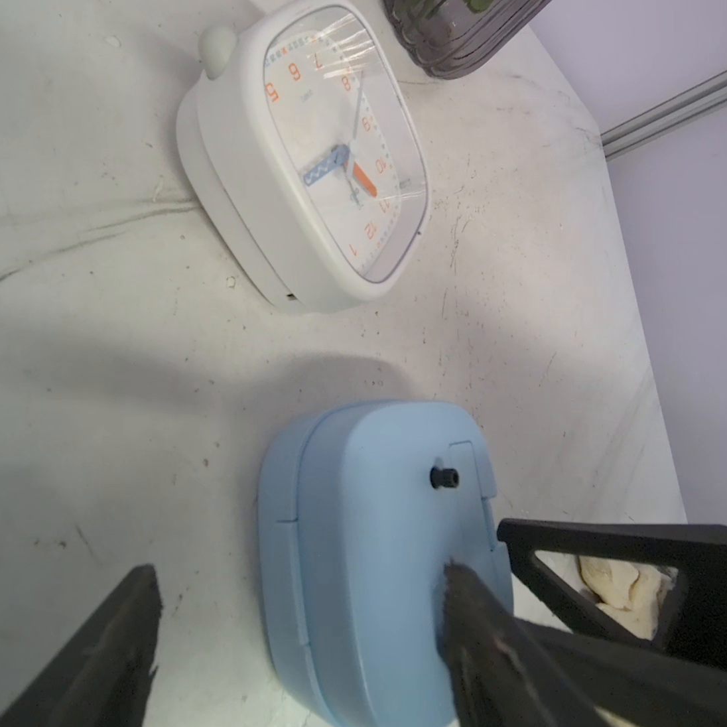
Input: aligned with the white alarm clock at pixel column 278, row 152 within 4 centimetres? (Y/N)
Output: N
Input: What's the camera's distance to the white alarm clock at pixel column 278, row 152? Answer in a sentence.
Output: It's roughly 12.3 centimetres from the lens.
